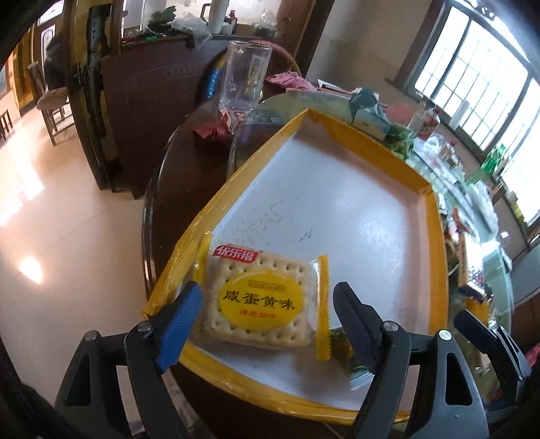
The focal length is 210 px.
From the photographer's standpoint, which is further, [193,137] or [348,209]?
[193,137]

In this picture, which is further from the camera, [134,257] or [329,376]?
[134,257]

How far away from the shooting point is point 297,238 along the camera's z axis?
0.18m

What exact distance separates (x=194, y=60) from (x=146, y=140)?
521mm

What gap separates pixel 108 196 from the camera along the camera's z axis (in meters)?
1.01

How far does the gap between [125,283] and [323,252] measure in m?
0.99

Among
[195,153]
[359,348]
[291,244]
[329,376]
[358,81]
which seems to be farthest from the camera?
[358,81]

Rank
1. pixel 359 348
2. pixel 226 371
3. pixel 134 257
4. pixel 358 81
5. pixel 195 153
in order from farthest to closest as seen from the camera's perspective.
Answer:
pixel 358 81
pixel 134 257
pixel 195 153
pixel 226 371
pixel 359 348

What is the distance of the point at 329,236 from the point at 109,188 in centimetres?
139.7

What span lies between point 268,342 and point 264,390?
1.28 inches

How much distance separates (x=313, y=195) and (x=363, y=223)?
0.215 feet

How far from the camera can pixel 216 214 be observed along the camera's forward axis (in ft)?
0.51

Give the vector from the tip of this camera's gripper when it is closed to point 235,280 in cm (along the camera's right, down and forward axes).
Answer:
(-2.1, 0.0, 0.3)

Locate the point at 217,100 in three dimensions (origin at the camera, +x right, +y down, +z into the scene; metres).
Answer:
(-0.108, -0.278, 0.383)

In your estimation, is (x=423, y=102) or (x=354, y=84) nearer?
(x=423, y=102)

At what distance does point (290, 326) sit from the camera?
12.6cm

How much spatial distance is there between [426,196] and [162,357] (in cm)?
35.4

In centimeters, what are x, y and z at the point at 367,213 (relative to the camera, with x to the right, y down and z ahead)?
(11.9, -1.8, 22.8)

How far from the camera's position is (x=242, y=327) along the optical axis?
0.392 ft

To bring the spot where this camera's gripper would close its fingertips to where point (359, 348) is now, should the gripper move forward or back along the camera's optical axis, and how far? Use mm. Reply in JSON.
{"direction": "back", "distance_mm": 60}

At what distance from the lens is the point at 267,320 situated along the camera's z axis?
124 mm

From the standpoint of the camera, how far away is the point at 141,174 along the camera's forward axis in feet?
3.47

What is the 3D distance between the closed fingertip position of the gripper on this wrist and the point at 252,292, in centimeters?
1.2

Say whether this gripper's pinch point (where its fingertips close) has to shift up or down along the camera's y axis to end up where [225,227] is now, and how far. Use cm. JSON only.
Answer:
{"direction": "up", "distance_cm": 3.5}

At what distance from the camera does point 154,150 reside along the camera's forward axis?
102.7 centimetres

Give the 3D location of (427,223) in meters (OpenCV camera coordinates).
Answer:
(0.223, -0.008, 0.228)

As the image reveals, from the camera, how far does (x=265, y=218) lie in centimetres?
18.8
